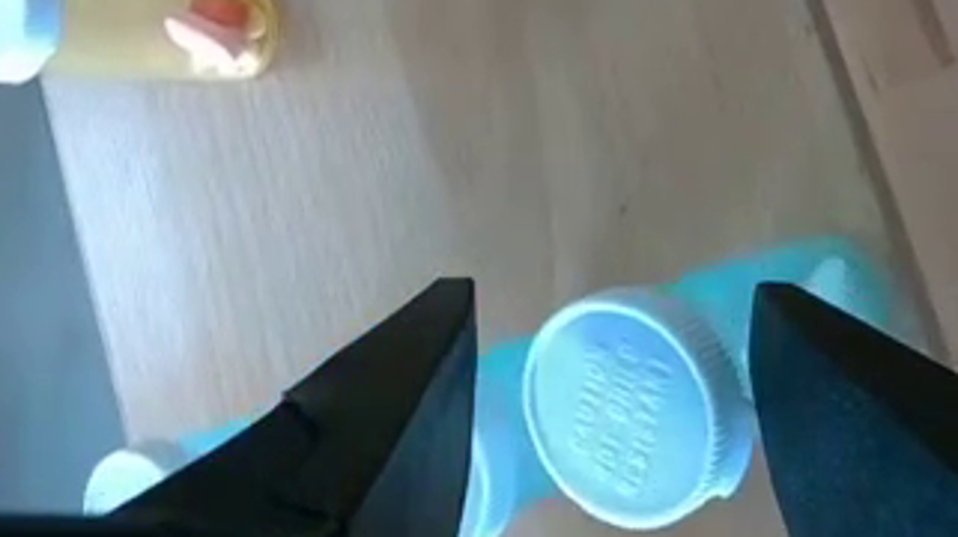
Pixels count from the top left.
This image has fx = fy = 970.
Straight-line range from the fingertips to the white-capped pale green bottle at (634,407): 1.1 centimetres.
